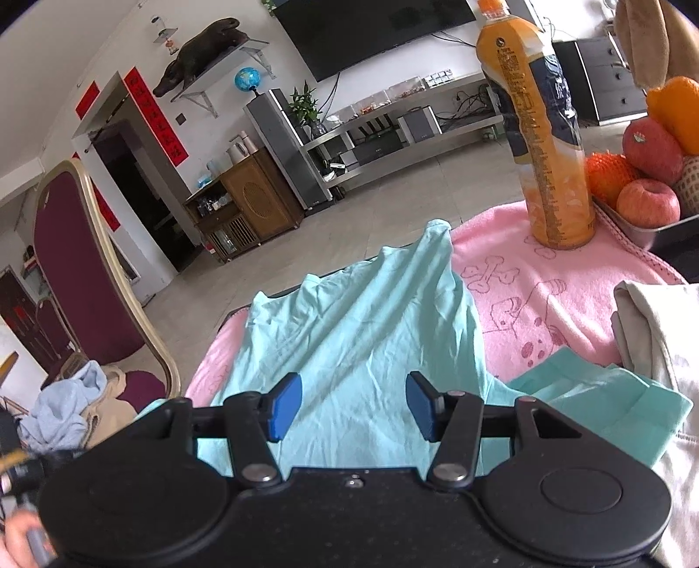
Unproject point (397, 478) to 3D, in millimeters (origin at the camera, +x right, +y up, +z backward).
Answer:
(8, -34, -56)

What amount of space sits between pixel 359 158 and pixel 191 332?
156.7cm

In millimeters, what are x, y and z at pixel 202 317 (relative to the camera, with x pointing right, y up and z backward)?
(-940, -85, -1853)

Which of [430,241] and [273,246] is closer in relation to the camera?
[430,241]

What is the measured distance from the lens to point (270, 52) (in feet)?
5.668

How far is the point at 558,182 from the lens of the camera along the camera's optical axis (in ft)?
0.898

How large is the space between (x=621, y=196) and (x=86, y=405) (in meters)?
0.819

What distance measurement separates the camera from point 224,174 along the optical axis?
6.590 ft

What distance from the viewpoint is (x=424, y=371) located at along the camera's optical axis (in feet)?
0.958

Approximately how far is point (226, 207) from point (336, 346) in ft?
7.114

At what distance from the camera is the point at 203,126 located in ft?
6.970

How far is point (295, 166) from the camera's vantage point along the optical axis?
2094mm

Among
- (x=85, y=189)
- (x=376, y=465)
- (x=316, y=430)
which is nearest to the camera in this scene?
(x=376, y=465)

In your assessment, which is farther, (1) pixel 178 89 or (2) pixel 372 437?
(1) pixel 178 89

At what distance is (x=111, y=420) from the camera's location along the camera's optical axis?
37.0 centimetres

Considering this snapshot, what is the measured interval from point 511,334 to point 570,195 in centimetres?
16.5

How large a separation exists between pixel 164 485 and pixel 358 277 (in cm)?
42.7

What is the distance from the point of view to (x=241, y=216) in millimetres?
2222

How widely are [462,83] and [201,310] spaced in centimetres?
217.3

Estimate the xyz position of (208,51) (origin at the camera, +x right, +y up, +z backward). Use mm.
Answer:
(-1008, 1726, -1561)

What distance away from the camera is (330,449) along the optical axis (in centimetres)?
27.0

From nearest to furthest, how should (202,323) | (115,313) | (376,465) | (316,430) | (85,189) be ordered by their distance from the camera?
1. (376,465)
2. (316,430)
3. (85,189)
4. (115,313)
5. (202,323)

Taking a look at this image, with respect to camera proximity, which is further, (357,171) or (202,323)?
(357,171)
